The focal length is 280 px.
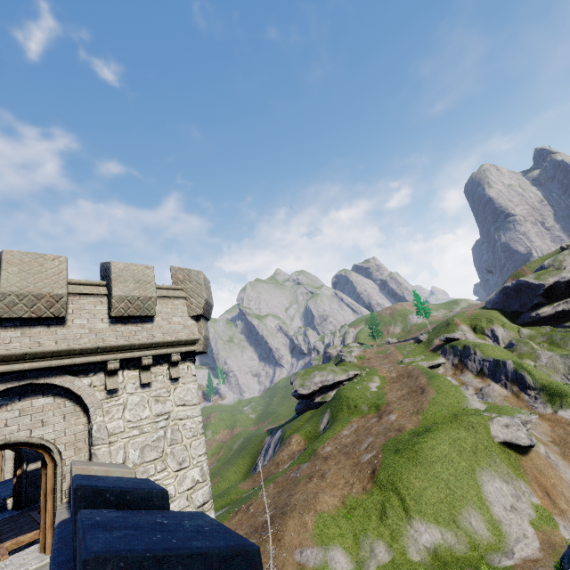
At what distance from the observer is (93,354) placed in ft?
27.8

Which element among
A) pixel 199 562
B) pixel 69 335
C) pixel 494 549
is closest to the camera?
pixel 199 562

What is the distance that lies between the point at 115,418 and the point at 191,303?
4415mm

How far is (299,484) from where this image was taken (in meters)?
28.0

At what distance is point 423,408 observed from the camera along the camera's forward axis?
3306 centimetres

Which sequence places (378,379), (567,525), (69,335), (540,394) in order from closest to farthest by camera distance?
(69,335)
(567,525)
(540,394)
(378,379)

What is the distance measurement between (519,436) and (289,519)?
20.9 m

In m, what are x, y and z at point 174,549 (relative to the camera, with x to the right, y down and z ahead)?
(-0.83, 1.98, 2.13)

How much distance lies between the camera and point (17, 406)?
752 centimetres

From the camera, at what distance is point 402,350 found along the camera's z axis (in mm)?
62250

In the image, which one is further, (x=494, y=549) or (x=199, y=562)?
(x=494, y=549)

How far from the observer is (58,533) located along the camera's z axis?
526 cm

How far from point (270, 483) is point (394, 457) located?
1454 centimetres

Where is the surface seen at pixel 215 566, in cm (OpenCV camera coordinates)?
(-54, 219, 221)

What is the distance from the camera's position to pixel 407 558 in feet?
64.7

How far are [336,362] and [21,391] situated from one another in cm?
6565

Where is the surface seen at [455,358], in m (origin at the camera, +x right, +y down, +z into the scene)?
(29.40, 12.67, 49.12)

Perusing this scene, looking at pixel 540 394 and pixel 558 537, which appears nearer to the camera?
pixel 558 537

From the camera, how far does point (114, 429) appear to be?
8.48m

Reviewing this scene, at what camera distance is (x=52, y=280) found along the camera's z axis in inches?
312

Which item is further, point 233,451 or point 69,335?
point 233,451

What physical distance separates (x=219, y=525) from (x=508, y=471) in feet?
103

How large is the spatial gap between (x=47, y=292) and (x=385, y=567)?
25939 millimetres
